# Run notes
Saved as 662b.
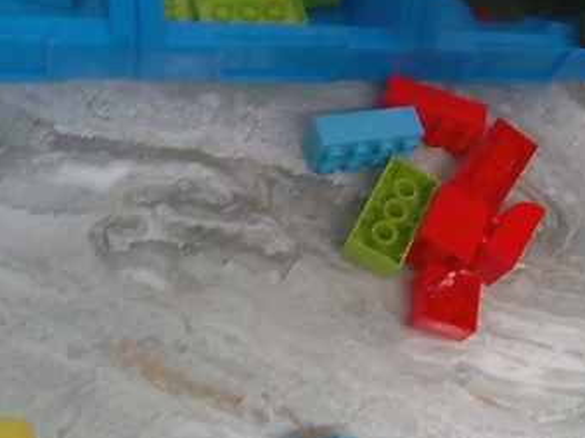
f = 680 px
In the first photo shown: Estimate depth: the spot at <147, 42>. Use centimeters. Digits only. 34.6
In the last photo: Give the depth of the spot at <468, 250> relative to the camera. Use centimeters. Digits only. 35.8
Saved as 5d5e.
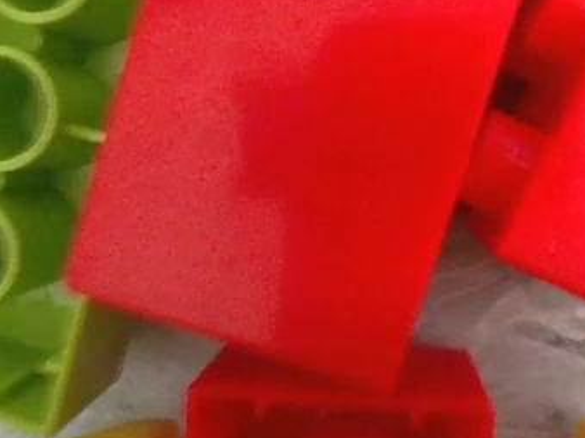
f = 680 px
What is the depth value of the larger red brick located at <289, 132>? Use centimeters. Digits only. 6.0
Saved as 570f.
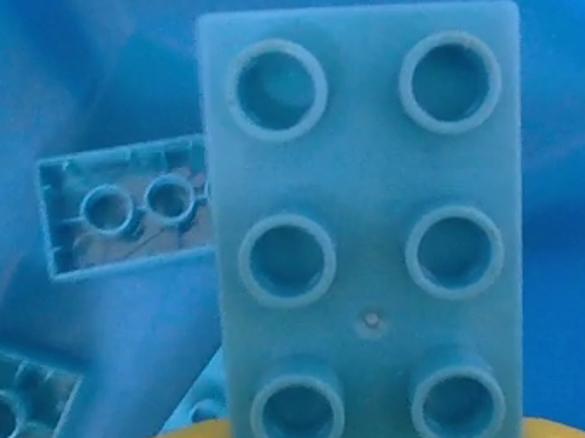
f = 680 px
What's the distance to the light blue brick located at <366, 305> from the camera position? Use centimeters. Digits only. 7.2
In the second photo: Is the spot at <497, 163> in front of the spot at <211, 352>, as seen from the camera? Yes
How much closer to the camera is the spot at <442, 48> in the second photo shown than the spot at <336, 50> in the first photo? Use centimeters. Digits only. 32.0
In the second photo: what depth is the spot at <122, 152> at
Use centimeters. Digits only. 6.2
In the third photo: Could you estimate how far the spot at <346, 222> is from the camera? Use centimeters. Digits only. 7.1
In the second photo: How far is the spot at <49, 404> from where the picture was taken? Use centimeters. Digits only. 7.6
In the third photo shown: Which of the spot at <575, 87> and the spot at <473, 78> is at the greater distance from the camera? spot at <575, 87>
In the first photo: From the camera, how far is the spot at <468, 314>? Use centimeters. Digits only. 35.4
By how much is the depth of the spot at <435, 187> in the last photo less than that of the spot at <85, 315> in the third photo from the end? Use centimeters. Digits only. 26.6
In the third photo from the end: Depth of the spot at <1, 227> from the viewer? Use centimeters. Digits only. 34.6
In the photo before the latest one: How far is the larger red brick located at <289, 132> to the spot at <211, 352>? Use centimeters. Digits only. 4.5
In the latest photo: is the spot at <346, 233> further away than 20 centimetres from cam No
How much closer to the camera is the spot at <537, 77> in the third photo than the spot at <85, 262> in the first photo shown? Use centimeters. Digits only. 21.1
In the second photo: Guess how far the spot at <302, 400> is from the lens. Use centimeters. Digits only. 7.0
